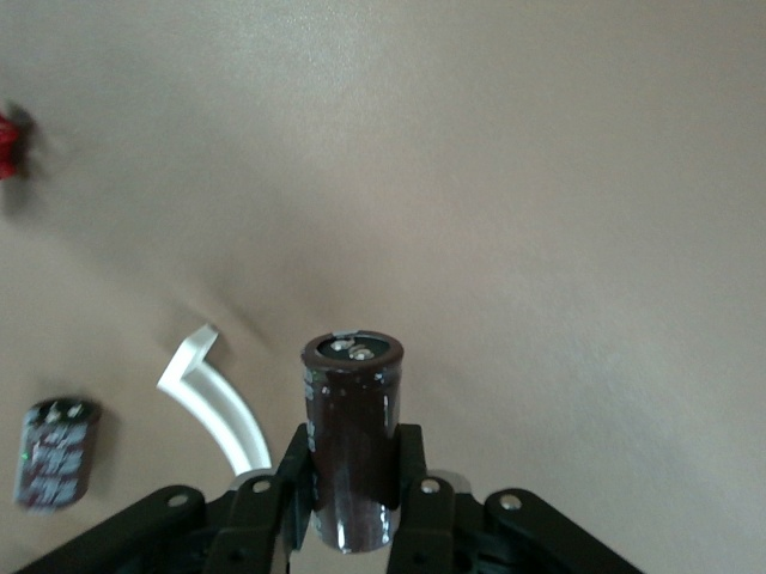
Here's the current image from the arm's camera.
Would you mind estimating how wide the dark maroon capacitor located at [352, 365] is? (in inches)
1.0
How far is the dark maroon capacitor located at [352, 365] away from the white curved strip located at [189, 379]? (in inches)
4.7
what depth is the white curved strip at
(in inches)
8.2
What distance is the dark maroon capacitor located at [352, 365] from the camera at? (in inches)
4.8
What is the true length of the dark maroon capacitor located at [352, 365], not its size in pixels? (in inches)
2.6
